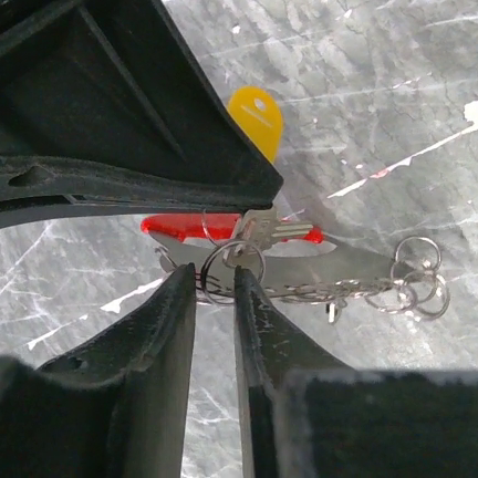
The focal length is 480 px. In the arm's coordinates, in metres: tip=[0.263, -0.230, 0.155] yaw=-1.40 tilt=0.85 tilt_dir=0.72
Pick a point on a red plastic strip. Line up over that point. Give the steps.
Red plastic strip: pixel (183, 226)
Spot straight below the gripper: (355, 206)
Gap right in the image ≈ -0.034 m
Gap up in the image ≈ 0.005 m (measured parallel to the ground, though from here the point appears below the landing spot)
Image right, in the arm's axes = (cos(yaw), sin(yaw)) = (cos(-1.40), sin(-1.40)) = (0.170, -0.985)
Image up, in the arm's axes = (-sin(yaw), cos(yaw)) = (0.985, 0.170)
Move = gap right * image right + gap up * image up = -0.034 * (0.170, -0.985) + 0.005 * (0.985, 0.170) = (-0.001, 0.034) m
Goal = tip + move = (0.263, -0.230) + (-0.001, 0.034) = (0.262, -0.196) m
Length of the move = sqrt((-0.001)^2 + 0.034^2) = 0.034 m
Lined up already (within 0.02 m)? 0.034 >= 0.02, so no
